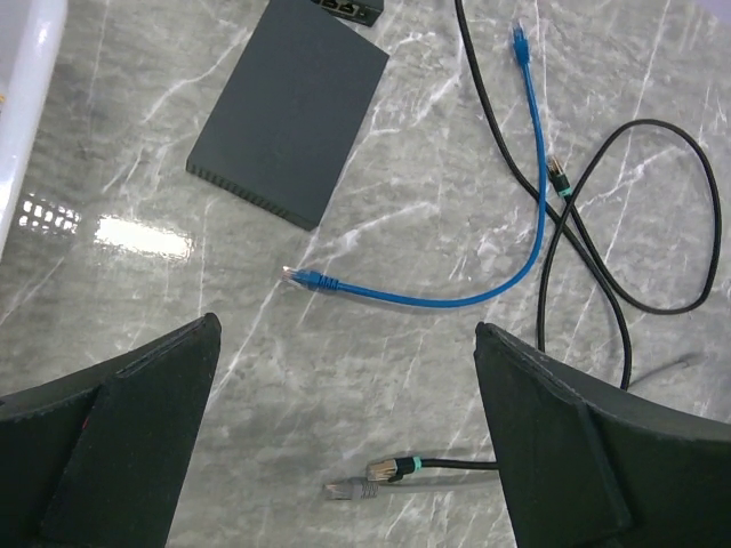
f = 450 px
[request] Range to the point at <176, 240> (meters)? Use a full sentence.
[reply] The range from the camera to the point at <176, 240> is 0.310 meters.
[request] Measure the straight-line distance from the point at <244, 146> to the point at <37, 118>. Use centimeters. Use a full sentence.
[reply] Taking depth into account, the point at <244, 146> and the point at <37, 118> are 13.2 centimeters apart.
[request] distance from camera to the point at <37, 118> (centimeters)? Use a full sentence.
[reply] From the lens, the point at <37, 118> is about 19.4 centimeters away.
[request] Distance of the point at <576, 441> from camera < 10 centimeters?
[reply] yes
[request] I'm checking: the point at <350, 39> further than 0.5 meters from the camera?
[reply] no
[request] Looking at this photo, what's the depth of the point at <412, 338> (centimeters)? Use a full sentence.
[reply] The estimated depth of the point at <412, 338> from the camera is 38.0 centimeters.
